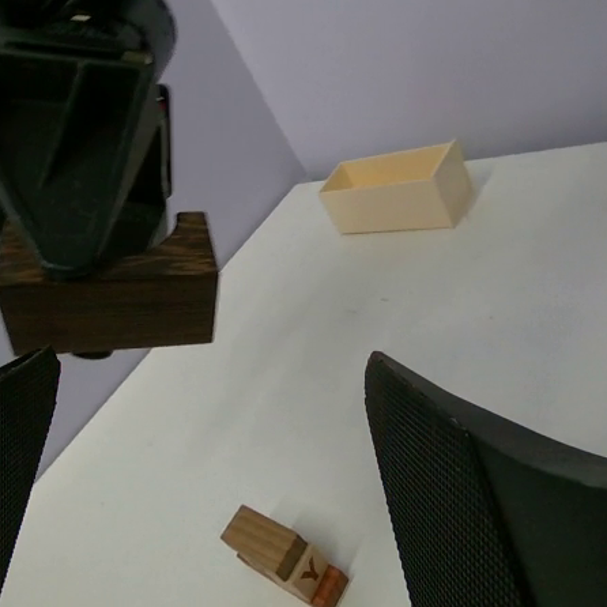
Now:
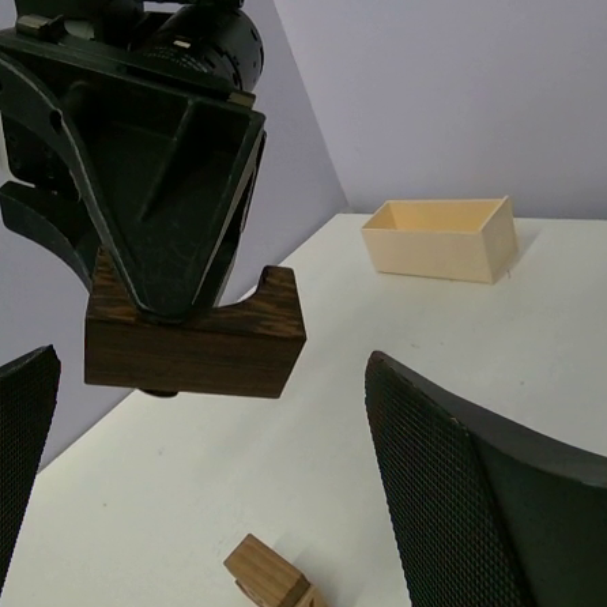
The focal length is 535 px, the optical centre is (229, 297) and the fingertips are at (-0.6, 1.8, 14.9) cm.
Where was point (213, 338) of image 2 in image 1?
[124, 286]
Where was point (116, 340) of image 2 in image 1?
[30, 304]
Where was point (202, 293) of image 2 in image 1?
[109, 245]
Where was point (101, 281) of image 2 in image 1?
[7, 249]
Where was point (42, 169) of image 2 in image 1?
out of view
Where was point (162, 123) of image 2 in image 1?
[57, 91]
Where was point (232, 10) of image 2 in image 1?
out of view
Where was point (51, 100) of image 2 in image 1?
out of view
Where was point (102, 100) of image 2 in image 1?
out of view
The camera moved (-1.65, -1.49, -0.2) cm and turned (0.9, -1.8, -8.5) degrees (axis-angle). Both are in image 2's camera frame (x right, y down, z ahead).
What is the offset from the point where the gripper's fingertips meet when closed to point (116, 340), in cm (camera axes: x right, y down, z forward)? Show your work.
Match in image 1: (30, 304)
Lens distortion: small
Without the rotation = (30, 304) rotated by (-0.9, 1.8, 8.5) degrees = (49, 284)
Shift in x = 49 - 116 = -67 px
Pixels from centre = 49 - 229 = -180 px
Depth = (focal length · move right - pixels from centre · move ahead) / shift = (535 · (-1.65) - (-180) · (-0.2)) / (-67) = (-882.75 - 36) / (-67) = -918.75 / (-67) = 13.7 cm
Right of the camera = (x - centre x) · depth / focal length = (116 - 229) · 13.7 / 535 = -2.9 cm
Down from the camera = (y - centre y) · depth / focal length = (340 - 297) · 13.7 / 535 = 1.1 cm
Offset = (right, down, depth) - fingertips = (-2.9, 1.1, 13.7) - (-0.6, 1.8, 14.9) = (-2.3, -0.7, -1.2) cm
Is that point where the fingertips would close? maybe
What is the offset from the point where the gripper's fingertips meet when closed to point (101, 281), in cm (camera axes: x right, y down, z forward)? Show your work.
Match in image 1: (7, 249)
Lens distortion: small
Without the rotation = (7, 249) rotated by (-0.9, 1.8, 8.5) degrees = (35, 227)
Shift in x = 35 - 101 = -66 px
Pixels from centre = 35 - 229 = -194 px
Depth = (focal length · move right - pixels from centre · move ahead) / shift = (535 · (-1.65) - (-194) · (-0.2)) / (-66) = (-882.75 - 38.8) / (-66) = -921.55 / (-66) = 14.0 cm
Right of the camera = (x - centre x) · depth / focal length = (101 - 229) · 14.0 / 535 = -3.3 cm
Down from the camera = (y - centre y) · depth / focal length = (281 - 297) · 14.0 / 535 = -0.4 cm
Offset = (right, down, depth) - fingertips = (-3.3, -0.4, 14.0) - (-0.6, 1.8, 14.9) = (-2.7, -2.2, -0.9) cm
Is that point where the fingertips would close? no
